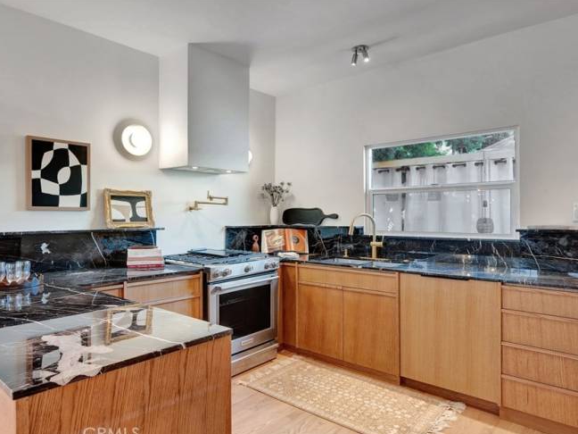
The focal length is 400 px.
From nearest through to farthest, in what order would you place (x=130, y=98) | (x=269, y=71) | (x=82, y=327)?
(x=82, y=327), (x=130, y=98), (x=269, y=71)

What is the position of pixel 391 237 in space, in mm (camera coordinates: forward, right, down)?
(3486, 874, 181)

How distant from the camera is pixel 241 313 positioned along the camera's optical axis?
3013 millimetres

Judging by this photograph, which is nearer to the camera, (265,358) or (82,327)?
(82,327)

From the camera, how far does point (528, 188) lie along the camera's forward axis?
2908mm

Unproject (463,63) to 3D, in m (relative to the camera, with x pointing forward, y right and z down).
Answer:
(3.18, 1.34, -1.18)

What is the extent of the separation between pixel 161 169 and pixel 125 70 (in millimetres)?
796

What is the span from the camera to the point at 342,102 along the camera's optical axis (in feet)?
12.7

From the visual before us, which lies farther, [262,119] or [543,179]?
[262,119]

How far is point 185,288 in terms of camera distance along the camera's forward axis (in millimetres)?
2683

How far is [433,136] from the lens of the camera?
131 inches

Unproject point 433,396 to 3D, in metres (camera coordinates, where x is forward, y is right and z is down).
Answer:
(2.70, 0.96, 1.20)

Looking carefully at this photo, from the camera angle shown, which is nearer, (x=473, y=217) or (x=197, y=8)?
(x=197, y=8)

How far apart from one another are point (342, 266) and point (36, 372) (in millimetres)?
2405

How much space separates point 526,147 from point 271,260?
2033mm

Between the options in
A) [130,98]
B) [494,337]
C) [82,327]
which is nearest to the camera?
[82,327]

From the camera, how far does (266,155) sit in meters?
4.24

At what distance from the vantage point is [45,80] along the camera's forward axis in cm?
254

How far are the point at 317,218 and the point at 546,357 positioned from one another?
2.17 metres

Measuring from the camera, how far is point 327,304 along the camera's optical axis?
3160 millimetres

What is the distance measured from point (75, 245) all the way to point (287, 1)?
6.92 ft

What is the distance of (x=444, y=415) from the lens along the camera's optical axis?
8.05ft

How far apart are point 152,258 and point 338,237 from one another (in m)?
1.76
